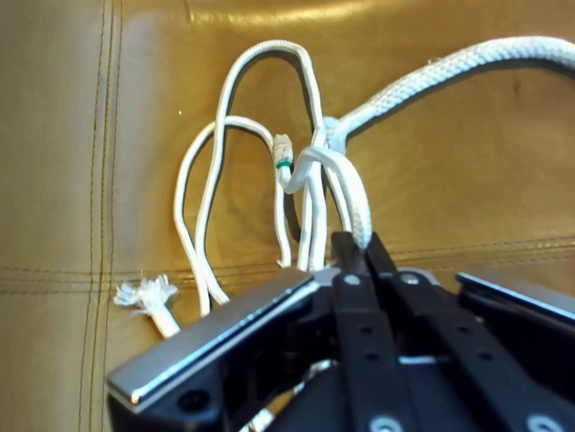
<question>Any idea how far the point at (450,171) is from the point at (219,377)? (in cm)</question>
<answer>24.8 cm.</answer>
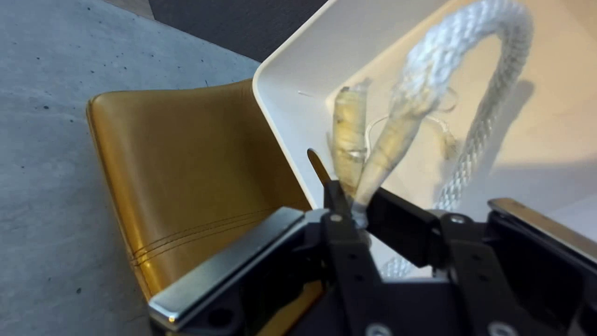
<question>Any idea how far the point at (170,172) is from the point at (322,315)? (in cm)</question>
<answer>29.5 cm.</answer>
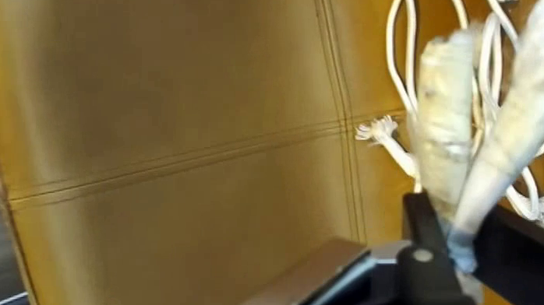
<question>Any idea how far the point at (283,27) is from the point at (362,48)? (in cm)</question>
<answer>7.3 cm.</answer>
